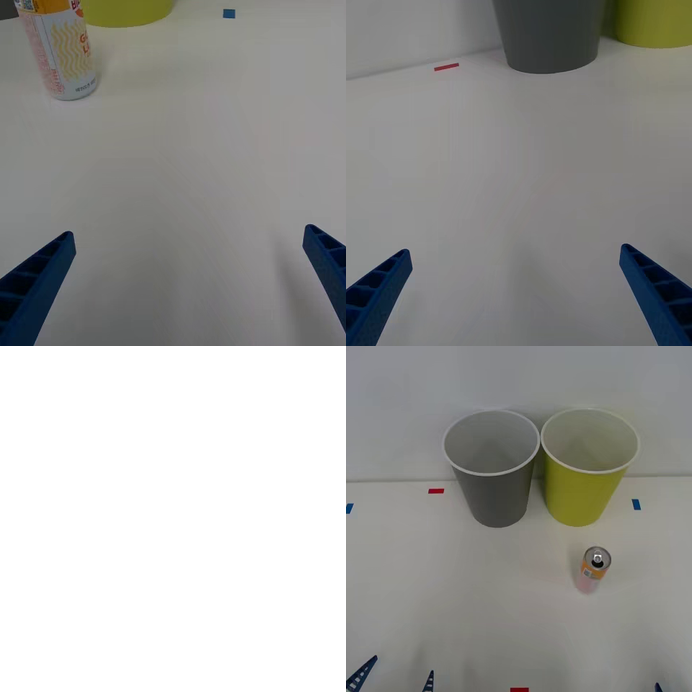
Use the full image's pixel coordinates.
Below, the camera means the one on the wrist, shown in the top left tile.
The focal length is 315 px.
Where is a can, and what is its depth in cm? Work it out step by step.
Pixel: (58, 20)
Edges: (23, 23), (82, 9)
Size in pixels = sqrt((82 - 23)^2 + (23 - 9)^2) = 61 px
True size ≈ 5.1 cm
Distance = focal length * true size / size in pixels = 315 * 5.1 / 61 = 26.3 cm
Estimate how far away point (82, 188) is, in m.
0.234
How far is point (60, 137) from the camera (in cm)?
27.6
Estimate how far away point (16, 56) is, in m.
0.382
